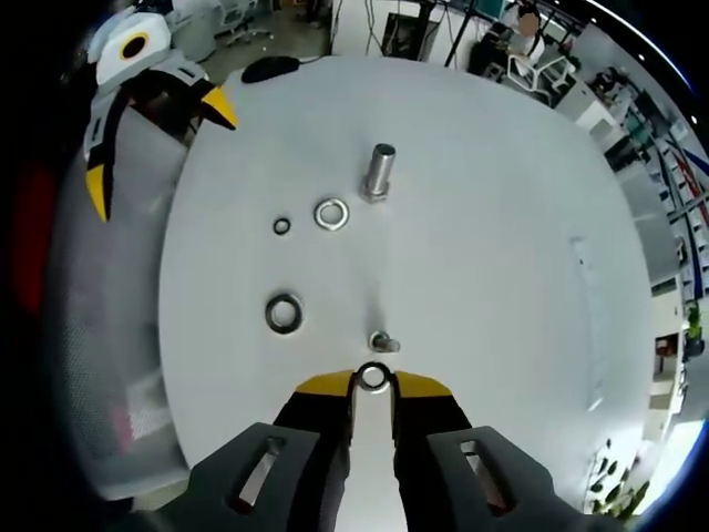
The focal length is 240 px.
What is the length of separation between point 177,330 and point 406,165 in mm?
311

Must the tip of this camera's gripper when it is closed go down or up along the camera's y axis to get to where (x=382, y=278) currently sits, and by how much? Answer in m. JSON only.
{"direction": "up", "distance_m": 0.054}

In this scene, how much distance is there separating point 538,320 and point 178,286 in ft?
1.341

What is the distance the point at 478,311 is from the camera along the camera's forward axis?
21.6 cm

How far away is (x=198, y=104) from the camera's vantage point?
0.420 ft

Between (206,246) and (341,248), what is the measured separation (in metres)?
0.144

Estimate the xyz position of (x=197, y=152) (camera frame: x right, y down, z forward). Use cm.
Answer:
(-23.0, -16.5, 23.8)

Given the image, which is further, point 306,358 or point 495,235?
point 495,235

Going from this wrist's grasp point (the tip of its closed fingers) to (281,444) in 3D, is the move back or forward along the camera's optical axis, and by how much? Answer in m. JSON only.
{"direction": "back", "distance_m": 0.075}

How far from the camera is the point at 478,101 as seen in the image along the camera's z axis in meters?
0.326

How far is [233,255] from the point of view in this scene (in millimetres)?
206

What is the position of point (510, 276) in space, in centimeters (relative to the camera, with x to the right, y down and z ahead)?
(16.8, 0.7, 23.1)

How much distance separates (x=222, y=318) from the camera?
0.621 ft

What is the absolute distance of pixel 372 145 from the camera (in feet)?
0.845

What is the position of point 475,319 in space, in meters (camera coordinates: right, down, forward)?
(0.113, 0.049, 0.213)

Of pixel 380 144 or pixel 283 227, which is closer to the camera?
pixel 380 144

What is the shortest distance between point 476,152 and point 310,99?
0.839 feet

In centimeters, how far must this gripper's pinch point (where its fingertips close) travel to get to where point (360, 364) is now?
7.0

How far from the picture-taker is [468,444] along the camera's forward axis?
0.050m

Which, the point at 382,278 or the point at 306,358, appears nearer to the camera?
the point at 306,358

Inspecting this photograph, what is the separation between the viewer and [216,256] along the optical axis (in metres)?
0.204

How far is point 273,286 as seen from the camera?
0.203m

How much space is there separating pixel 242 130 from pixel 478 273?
0.349 meters

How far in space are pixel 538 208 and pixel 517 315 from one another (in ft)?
0.563

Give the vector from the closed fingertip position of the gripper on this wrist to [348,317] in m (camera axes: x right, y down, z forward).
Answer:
(-0.017, -0.021, 0.077)
